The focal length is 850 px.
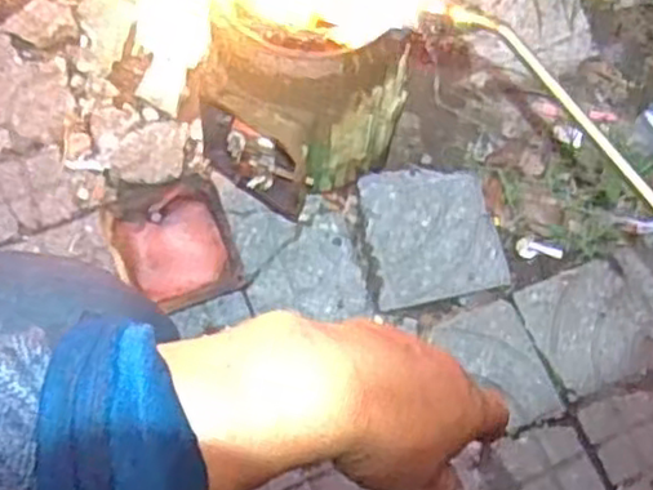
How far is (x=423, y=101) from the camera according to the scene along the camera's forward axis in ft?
3.11

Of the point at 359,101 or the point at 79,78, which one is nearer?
the point at 359,101

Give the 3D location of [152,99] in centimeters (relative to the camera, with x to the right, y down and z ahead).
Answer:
(-18.7, -15.6, 91.4)

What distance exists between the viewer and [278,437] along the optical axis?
33.1 cm

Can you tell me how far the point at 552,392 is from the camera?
0.82 m

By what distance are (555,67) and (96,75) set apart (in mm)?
512

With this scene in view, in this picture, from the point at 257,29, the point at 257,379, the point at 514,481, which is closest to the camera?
the point at 257,379

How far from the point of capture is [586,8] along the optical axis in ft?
3.18

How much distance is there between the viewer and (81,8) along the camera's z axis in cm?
96.0

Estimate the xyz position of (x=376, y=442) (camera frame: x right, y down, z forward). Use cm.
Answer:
(2.1, 8.4, 36.2)

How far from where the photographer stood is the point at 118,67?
3.048ft

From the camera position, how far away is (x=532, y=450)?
2.626 ft

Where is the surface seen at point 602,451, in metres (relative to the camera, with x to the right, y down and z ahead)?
(0.262, 0.197, 0.803)

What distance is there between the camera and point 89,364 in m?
0.31

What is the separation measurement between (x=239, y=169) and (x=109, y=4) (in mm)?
326

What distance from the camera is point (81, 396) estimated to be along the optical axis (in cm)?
29.7

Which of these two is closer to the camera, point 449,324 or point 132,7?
point 449,324

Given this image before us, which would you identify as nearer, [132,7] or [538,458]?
[538,458]

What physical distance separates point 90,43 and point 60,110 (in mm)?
90

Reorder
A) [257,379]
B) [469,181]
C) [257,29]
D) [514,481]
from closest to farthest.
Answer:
[257,379]
[257,29]
[514,481]
[469,181]

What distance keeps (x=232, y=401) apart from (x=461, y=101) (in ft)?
2.24

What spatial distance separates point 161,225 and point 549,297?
1.291 ft
